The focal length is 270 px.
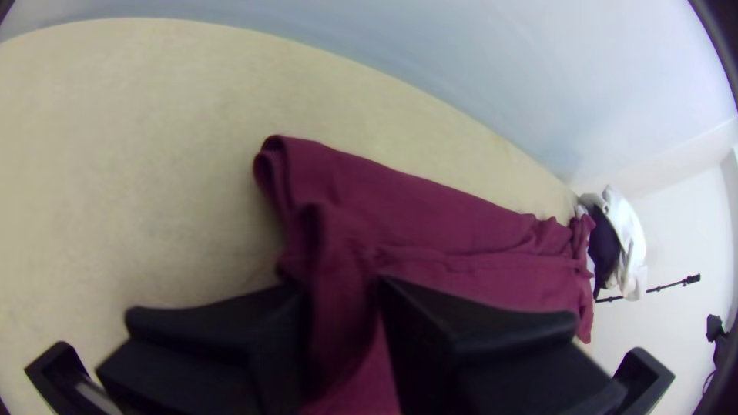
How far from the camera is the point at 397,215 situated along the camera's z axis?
0.487 feet

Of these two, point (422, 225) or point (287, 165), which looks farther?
point (422, 225)

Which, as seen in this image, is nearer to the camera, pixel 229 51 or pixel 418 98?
pixel 229 51

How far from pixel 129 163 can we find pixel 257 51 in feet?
0.343

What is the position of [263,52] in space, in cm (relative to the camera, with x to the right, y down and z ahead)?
(-6.7, -10.1, 14.2)

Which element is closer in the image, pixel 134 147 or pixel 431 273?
pixel 134 147

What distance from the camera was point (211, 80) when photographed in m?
0.118

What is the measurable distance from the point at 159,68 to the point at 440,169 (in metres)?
0.209

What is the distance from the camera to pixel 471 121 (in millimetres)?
263

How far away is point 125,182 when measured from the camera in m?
0.083

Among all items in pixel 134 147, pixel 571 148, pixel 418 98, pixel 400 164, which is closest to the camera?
pixel 134 147

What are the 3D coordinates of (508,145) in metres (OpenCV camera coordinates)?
(0.186, -0.082, 0.310)

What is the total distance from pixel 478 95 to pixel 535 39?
0.152m

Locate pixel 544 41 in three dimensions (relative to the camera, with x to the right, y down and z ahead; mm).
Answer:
(259, -241, 266)

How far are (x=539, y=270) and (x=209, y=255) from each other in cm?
28.2

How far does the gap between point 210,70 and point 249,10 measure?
176 mm

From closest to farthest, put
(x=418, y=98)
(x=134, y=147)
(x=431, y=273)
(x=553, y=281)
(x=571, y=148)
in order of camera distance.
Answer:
(x=134, y=147) < (x=431, y=273) < (x=418, y=98) < (x=553, y=281) < (x=571, y=148)

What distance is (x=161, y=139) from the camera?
97 millimetres

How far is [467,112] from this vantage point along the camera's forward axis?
1.478 feet

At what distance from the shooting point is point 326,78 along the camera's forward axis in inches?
6.46

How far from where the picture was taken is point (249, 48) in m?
0.136

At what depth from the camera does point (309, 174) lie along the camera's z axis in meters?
0.117

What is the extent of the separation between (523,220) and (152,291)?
0.289 meters
